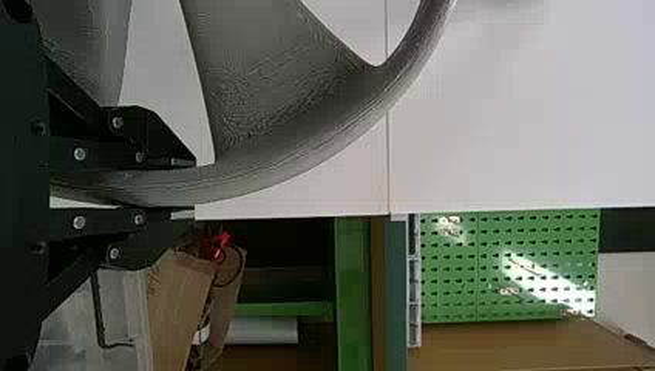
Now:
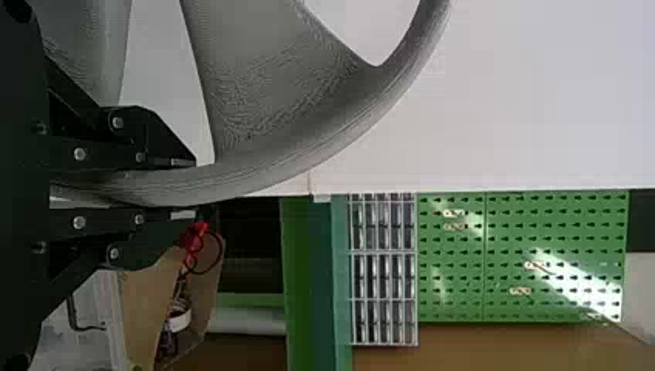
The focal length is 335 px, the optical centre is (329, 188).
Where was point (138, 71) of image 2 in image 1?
hidden
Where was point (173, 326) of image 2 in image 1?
[196, 340]
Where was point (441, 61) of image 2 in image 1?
[505, 98]
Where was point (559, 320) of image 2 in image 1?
[543, 317]
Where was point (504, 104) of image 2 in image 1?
[555, 136]
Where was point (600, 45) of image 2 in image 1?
[631, 89]
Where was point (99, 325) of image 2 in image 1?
[127, 342]
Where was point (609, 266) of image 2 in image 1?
[584, 266]
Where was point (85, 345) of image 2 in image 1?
[110, 363]
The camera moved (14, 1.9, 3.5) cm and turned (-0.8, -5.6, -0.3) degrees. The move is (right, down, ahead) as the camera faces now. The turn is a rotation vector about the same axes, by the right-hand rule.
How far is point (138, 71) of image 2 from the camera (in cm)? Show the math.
Same point in image 1: hidden, so can't triangulate
Depth by eye ≈ 38.0 cm
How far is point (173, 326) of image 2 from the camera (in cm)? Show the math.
Same point in image 1: (196, 340)
Lens distortion: small
With the camera's turn undone = (196, 340) rotated by (0.8, 5.6, 0.3) degrees = (233, 329)
Parallax in x = 233 − 173 = 60 px
Pixels from centre = 233 − 329 = -96 px
Depth = (focal length × move right − pixels from centre × move ahead) ÷ parallax = (335 × 14 − (-96) × 3.5) ÷ 60 = (4690 − (-336)) ÷ 60 = 5026 ÷ 60 = 83.8 cm
